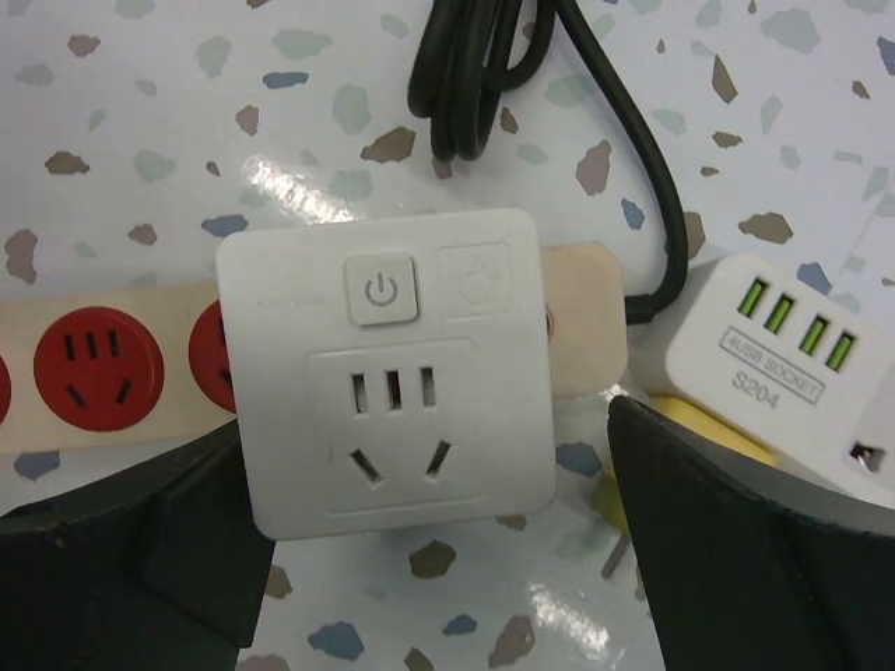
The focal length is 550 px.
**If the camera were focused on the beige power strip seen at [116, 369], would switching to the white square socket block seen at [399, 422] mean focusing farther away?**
No.

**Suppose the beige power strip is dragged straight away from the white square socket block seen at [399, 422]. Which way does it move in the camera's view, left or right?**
Left.

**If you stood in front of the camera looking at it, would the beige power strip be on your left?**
No.

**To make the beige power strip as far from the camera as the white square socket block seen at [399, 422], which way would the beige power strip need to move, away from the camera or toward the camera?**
Toward the camera.

